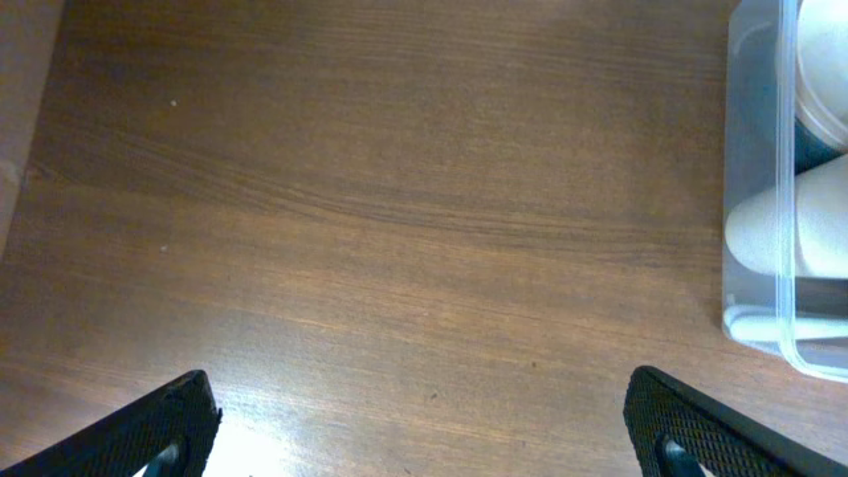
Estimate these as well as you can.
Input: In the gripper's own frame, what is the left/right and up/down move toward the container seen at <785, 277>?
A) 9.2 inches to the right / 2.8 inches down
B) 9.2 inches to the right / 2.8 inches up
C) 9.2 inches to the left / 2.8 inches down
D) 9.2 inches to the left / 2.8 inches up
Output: A
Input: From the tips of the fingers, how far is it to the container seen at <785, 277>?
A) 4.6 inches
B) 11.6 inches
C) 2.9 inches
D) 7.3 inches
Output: B
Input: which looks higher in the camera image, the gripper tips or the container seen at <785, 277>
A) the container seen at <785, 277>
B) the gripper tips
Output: A
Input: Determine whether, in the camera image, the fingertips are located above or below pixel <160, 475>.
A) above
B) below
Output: A
